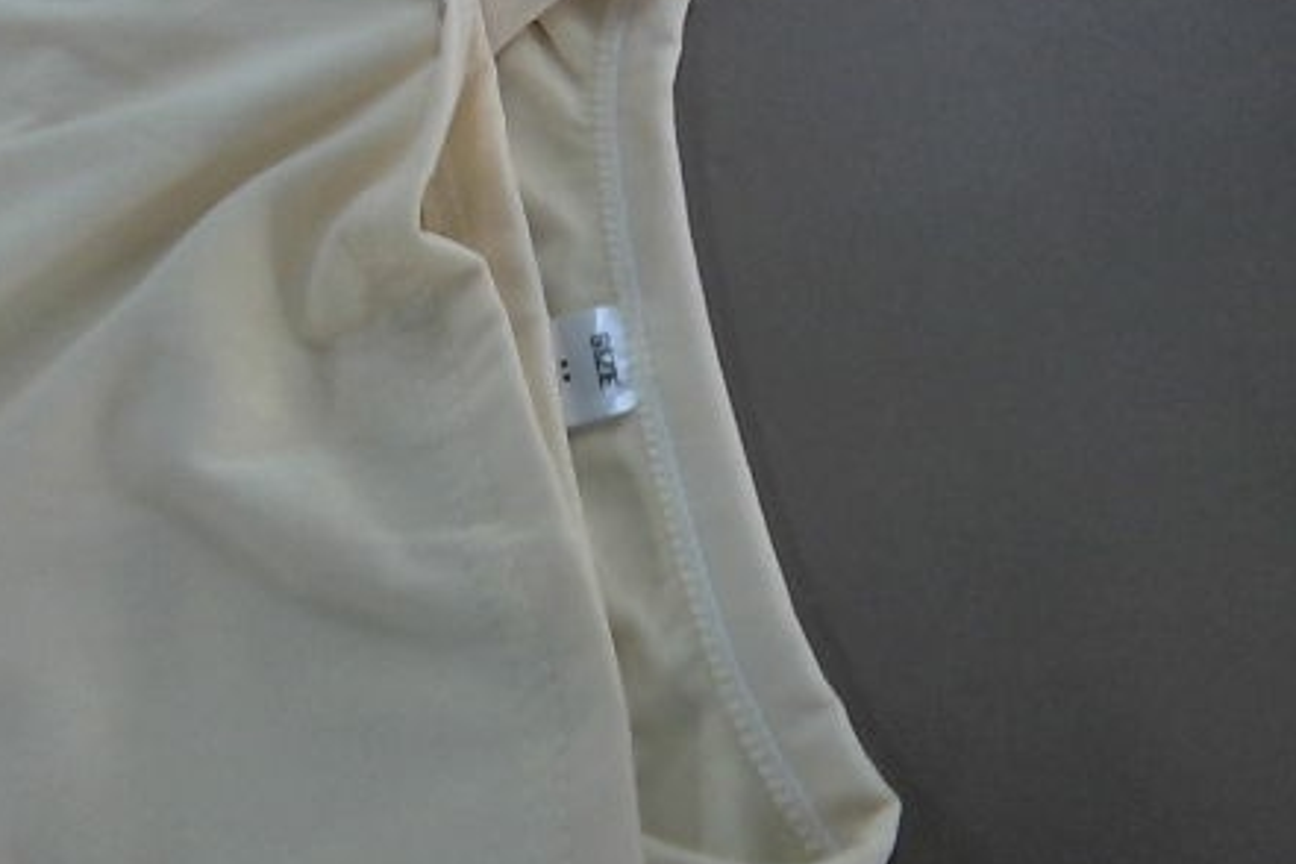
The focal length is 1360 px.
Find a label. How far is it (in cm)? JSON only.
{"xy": [589, 336], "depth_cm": 24.2}
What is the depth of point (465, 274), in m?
0.243
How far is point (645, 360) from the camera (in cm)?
23.8
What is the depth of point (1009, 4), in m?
0.250
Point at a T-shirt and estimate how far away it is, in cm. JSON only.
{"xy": [213, 542], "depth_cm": 23.5}
